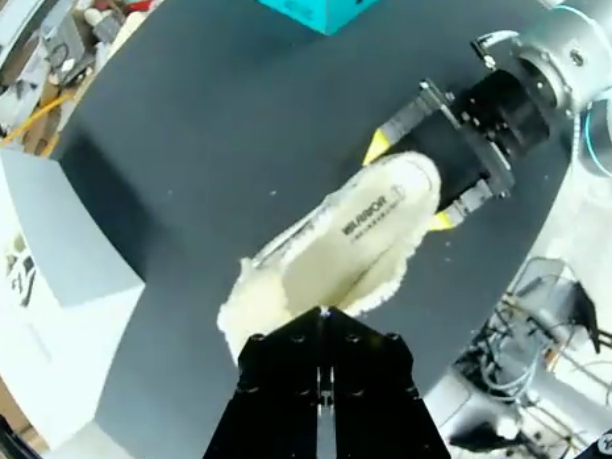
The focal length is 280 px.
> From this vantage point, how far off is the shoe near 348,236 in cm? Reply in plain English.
It's roughly 25.5 centimetres from the lens.
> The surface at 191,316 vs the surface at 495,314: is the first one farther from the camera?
no
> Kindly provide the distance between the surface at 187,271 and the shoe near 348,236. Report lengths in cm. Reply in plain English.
Just about 18.4 centimetres.
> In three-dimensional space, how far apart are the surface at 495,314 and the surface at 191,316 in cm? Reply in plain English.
approx 107.2 centimetres
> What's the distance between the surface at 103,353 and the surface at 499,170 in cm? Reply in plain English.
They're about 50.7 centimetres apart.
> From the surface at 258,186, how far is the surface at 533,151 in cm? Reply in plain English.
Around 36.2 centimetres, point to point.
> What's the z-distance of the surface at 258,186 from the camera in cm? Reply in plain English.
Looks like 29.1 centimetres.
